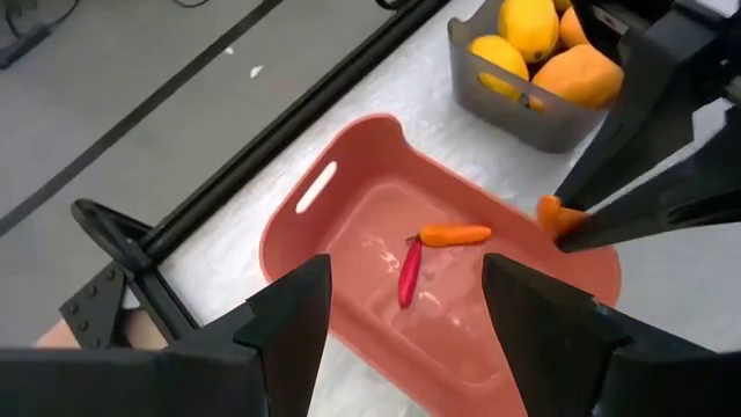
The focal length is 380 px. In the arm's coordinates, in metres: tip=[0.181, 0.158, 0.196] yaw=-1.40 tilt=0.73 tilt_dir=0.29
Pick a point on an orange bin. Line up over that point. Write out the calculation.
Orange bin: at (428, 343)
Where the gripper would land: (415, 330)
Error right in the image ≈ 0.010 m
Error up in the image ≈ -0.010 m
Image right, in the arm's axes = (cos(yaw), sin(yaw)) = (cos(-1.40), sin(-1.40)) = (0.170, -0.985)
Image up, in the arm's axes = (-sin(yaw), cos(yaw)) = (0.985, 0.170)
Move = error right × image right + error up × image up = 0.010 × (0.170, -0.985) + (-0.010) × (0.985, 0.170) = (-0.008, -0.012) m
Goal = tip + move = (0.181, 0.158) + (-0.008, -0.012) = (0.173, 0.146) m
Distance to move = √((-0.008)² + (-0.012)²) = 0.014 m
Lined up to begin with (within 0.02 m)? 0.014 < 0.02, so yes
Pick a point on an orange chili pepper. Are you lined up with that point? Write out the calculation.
Orange chili pepper: at (438, 235)
Where the gripper would land: (415, 330)
Error right in the image ≈ 0.021 m
Error up in the image ≈ 0.071 m
Image right, in the arm's axes = (cos(yaw), sin(yaw)) = (cos(-1.40), sin(-1.40)) = (0.170, -0.985)
Image up, in the arm's axes = (-sin(yaw), cos(yaw)) = (0.985, 0.170)
Move = error right × image right + error up × image up = 0.021 × (0.170, -0.985) + 0.071 × (0.985, 0.170) = (0.074, -0.009) m
Goal = tip + move = (0.181, 0.158) + (0.074, -0.009) = (0.255, 0.149) m
Distance to move = √(0.074² + (-0.009)²) = 0.075 m
Lined up (within 0.02 m)? 0.075 ≥ 0.02, so no
